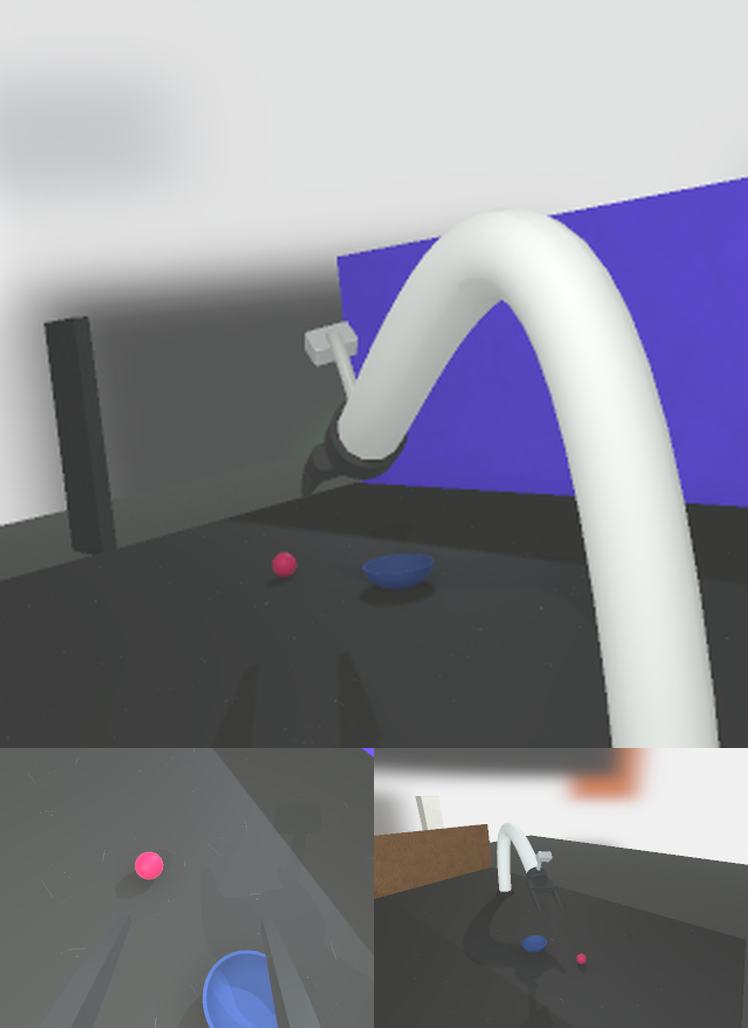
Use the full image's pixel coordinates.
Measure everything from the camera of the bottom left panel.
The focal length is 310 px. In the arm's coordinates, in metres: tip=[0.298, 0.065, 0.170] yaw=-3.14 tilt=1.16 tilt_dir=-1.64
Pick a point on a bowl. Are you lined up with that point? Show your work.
Bowl: at (240, 999)
Spot straight below the gripper: (176, 991)
Gap right in the picture ≈ 0.056 m
Gap up in the picture ≈ -0.002 m
Picture right, in the arm's axes = (cos(yaw), sin(yaw)) = (cos(-3.14), sin(-3.14)) = (-1.000, -0.002)
Picture up, in the arm's axes = (-sin(yaw), cos(yaw)) = (0.002, -1.000)
Move = gap right * picture right + gap up * picture up = 0.056 * (-1.000, -0.002) + (-0.002) * (0.002, -1.000) = (-0.056, 0.002) m
New position = tip + move = (0.298, 0.065) + (-0.056, 0.002) = (0.242, 0.067) m
Distance to move = sqrt((-0.056)^2 + 0.002^2) = 0.056 m
Lined up (within 0.02 m)? 0.056 >= 0.02, so no
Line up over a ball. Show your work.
Ball: at (149, 865)
Spot straight below the gripper: (176, 991)
Gap right in the picture ≈ -0.043 m
Gap up in the picture ≈ 0.113 m
Picture right, in the arm's axes = (cos(yaw), sin(yaw)) = (cos(-3.14), sin(-3.14)) = (-1.000, -0.002)
Picture up, in the arm's axes = (-sin(yaw), cos(yaw)) = (0.002, -1.000)
Move = gap right * picture right + gap up * picture up = -0.043 * (-1.000, -0.002) + 0.113 * (0.002, -1.000) = (0.043, -0.113) m
New position = tip + move = (0.298, 0.065) + (0.043, -0.113) = (0.341, -0.048) m
Distance to move = sqrt(0.043^2 + (-0.113)^2) = 0.121 m
Already lined up (within 0.02 m)? 0.121 >= 0.02, so no
